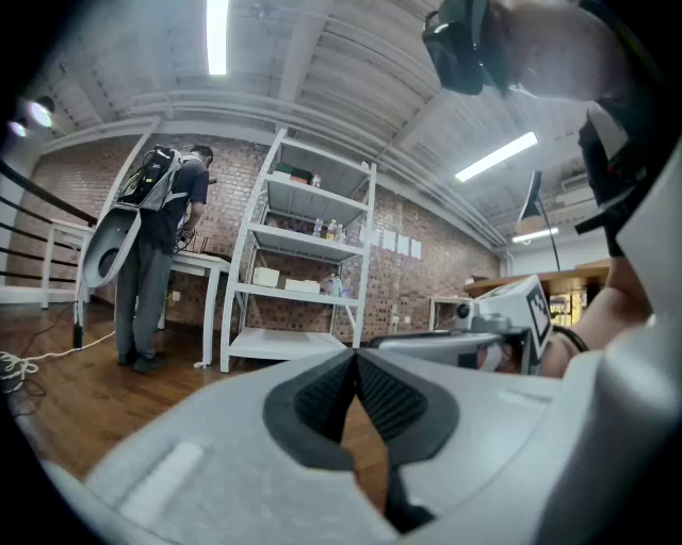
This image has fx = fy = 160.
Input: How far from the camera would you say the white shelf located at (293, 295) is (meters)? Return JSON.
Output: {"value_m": 1.04}
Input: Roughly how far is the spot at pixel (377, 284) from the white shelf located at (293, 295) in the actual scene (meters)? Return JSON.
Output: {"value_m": 1.23}
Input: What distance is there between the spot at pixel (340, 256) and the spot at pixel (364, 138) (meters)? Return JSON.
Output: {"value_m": 1.66}
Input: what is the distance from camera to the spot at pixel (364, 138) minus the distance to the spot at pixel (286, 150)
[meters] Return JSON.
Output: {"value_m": 0.54}
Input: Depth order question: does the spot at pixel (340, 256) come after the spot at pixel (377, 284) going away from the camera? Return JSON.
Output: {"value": false}
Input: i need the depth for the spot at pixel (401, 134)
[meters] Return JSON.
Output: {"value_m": 1.74}
